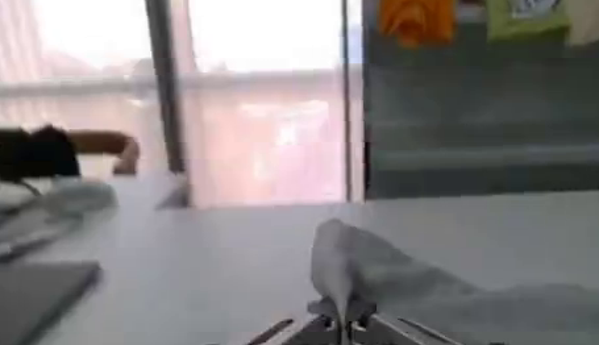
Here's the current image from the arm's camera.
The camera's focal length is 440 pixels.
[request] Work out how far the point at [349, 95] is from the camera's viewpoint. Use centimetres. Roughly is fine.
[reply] 149 centimetres.
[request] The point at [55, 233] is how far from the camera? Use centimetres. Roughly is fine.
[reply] 55 centimetres.
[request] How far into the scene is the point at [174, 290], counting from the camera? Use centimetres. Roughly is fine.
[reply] 40 centimetres.
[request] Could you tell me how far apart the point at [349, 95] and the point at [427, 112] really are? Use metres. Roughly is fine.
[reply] 0.27 metres.
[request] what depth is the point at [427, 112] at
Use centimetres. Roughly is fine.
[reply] 148 centimetres.
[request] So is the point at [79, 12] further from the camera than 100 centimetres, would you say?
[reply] Yes.
